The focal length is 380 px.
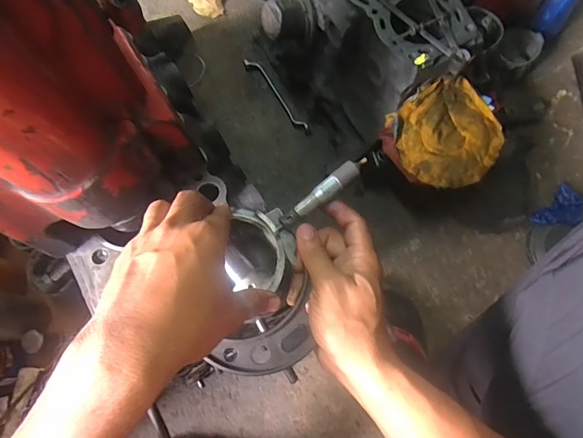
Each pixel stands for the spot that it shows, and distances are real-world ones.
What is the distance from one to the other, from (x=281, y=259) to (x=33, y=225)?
229mm

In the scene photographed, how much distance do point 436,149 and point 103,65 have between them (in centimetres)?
46.5

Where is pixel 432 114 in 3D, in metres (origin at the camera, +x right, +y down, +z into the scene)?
(0.213, -0.158, 0.581)

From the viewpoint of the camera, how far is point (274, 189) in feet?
2.516

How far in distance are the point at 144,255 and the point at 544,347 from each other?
1.033ft

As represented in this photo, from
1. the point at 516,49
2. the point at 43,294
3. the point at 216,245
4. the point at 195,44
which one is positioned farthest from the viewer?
the point at 195,44

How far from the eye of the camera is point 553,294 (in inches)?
12.43

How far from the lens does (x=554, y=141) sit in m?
0.766

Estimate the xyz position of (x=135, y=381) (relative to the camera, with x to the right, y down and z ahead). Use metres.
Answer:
(-0.078, 0.080, 0.191)

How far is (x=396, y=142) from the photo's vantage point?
0.603 m

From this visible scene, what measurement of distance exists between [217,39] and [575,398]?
2.962ft

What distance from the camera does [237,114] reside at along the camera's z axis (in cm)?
82.0

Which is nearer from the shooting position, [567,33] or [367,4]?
[367,4]

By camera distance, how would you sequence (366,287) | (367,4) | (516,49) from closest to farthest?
(366,287) < (367,4) < (516,49)

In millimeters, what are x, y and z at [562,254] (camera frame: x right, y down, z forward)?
(234, 31, 331)

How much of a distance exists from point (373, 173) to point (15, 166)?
61.7cm

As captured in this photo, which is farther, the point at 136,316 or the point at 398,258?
the point at 398,258

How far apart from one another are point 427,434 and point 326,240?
0.538ft

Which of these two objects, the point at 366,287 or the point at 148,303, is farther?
the point at 366,287

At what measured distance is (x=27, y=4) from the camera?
0.722 feet

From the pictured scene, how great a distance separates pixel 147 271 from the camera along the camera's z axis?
0.228 m

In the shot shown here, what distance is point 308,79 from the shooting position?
2.476ft

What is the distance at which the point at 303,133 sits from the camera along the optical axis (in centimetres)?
80.2
